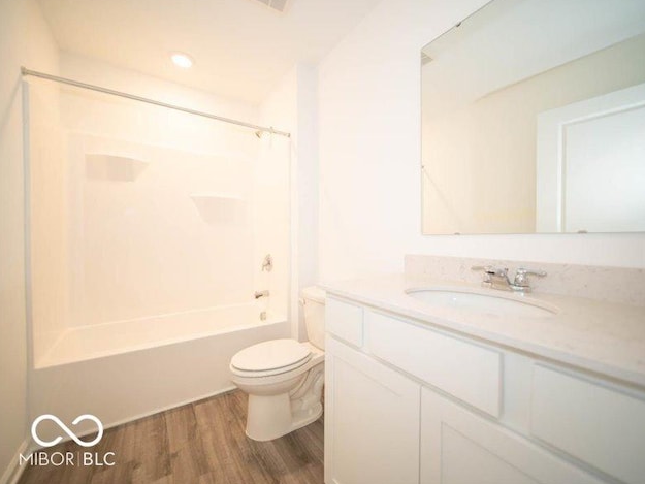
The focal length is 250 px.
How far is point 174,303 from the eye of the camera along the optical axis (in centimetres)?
228

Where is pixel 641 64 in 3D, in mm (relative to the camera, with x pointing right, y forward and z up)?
(920, 713, 513)

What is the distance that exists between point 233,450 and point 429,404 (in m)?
1.18

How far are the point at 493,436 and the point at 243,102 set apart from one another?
118 inches

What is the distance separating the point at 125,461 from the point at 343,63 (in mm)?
2628

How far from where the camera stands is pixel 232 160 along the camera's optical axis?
99.9 inches

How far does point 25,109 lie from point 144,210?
0.92 metres

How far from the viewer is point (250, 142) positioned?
8.67ft

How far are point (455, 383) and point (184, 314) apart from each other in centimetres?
234

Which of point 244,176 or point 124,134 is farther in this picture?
point 244,176

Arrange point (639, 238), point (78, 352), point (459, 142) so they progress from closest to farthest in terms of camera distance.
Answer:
point (639, 238), point (459, 142), point (78, 352)

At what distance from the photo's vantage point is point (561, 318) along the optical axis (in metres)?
0.61

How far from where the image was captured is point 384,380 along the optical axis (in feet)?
2.61

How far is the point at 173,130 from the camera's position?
2.27 metres

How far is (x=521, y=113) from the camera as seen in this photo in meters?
0.95

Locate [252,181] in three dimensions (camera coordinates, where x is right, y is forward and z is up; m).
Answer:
(-0.75, 2.67, 0.65)

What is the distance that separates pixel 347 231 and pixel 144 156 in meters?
1.85

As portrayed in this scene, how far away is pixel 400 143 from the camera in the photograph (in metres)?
1.37

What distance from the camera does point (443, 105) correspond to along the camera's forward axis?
1194mm

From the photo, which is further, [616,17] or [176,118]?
[176,118]

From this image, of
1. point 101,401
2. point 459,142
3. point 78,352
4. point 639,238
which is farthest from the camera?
point 78,352

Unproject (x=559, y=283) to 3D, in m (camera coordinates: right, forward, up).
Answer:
(0.80, 0.84, -0.14)
